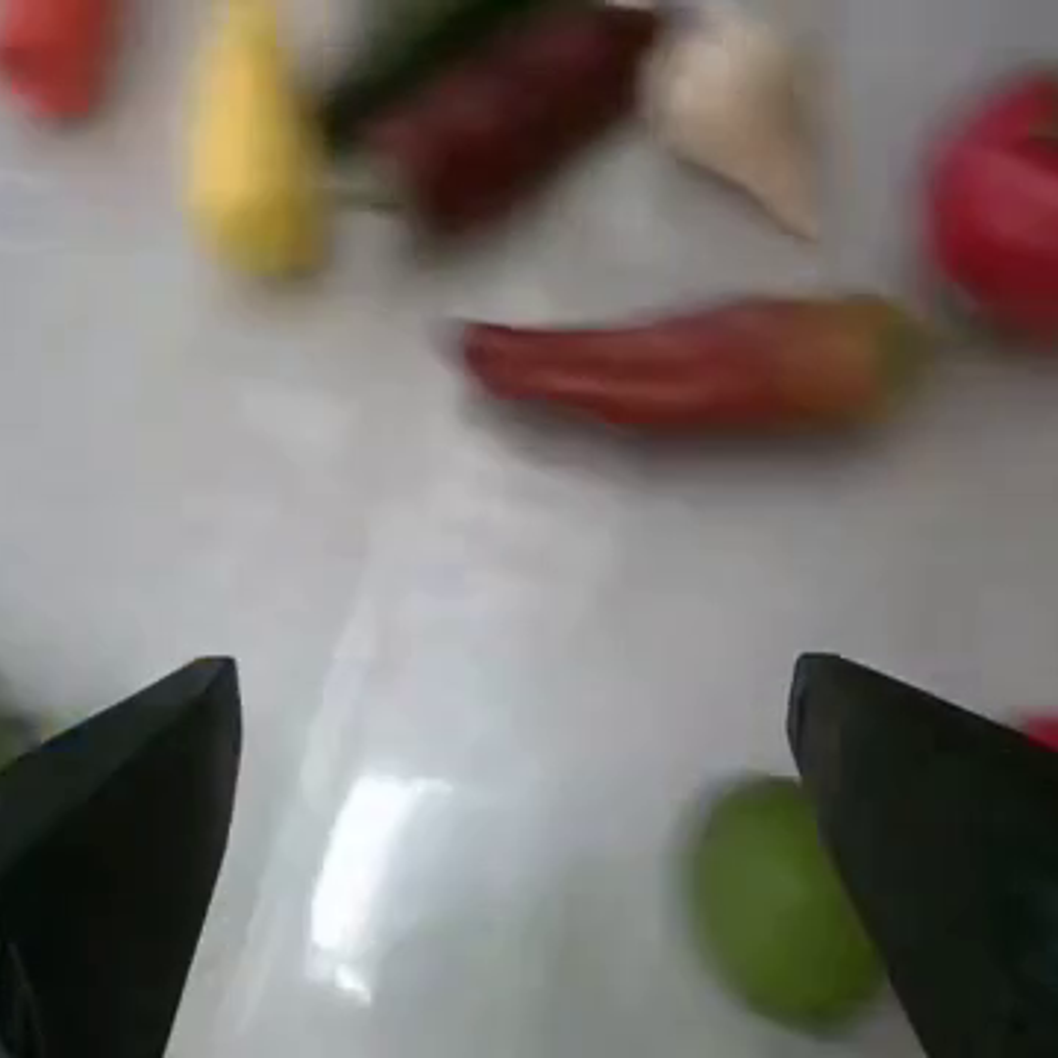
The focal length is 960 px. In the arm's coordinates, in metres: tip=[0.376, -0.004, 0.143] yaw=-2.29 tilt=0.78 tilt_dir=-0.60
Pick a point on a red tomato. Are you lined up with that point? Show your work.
Red tomato: pixel (1053, 233)
Where the gripper would land if lowered vertically: (533, 852)
Gap right in the image ≈ 0.135 m
Gap up in the image ≈ 0.137 m
Image right, in the arm's axes = (cos(yaw), sin(yaw)) = (cos(-2.29), sin(-2.29)) = (-0.659, -0.752)
Image up, in the arm's axes = (-sin(yaw), cos(yaw)) = (0.752, -0.659)
Move = gap right · image right + gap up · image up = 0.135 · (-0.659, -0.752) + 0.137 · (0.752, -0.659) = (0.014, -0.192) m
Target = tip + move = (0.376, -0.004) + (0.014, -0.192) = (0.390, -0.196) m
Length of the move = √(0.014² + (-0.192)²) = 0.193 m
Lined up (within 0.02 m)? 0.193 ≥ 0.02, so no
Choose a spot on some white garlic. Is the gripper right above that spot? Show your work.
White garlic: pixel (721, 89)
Where the gripper would land if lowered vertically: (533, 852)
Gap right in the image ≈ 0.069 m
Gap up in the image ≈ 0.222 m
Image right, in the arm's axes = (cos(yaw), sin(yaw)) = (cos(-2.29), sin(-2.29)) = (-0.659, -0.752)
Image up, in the arm's axes = (-sin(yaw), cos(yaw)) = (0.752, -0.659)
Move = gap right · image right + gap up · image up = 0.069 · (-0.659, -0.752) + 0.222 · (0.752, -0.659) = (0.121, -0.198) m
Target = tip + move = (0.376, -0.004) + (0.121, -0.198) = (0.497, -0.202) m
Length of the move = √(0.121² + (-0.198)²) = 0.232 m
Lined up (within 0.02 m)? 0.232 ≥ 0.02, so no
